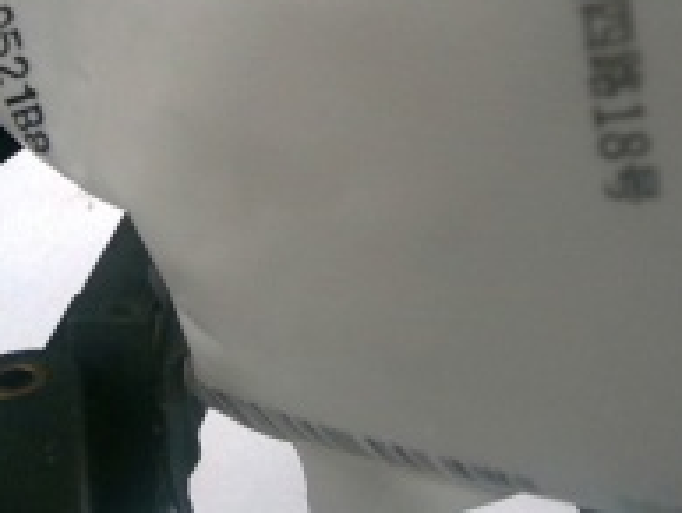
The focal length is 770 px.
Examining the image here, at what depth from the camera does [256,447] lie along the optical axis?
218mm

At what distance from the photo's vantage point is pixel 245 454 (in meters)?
0.216

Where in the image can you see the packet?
[606, 132]

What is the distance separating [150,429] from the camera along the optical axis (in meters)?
0.081

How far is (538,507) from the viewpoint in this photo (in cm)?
18.5

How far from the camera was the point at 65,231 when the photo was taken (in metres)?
0.335
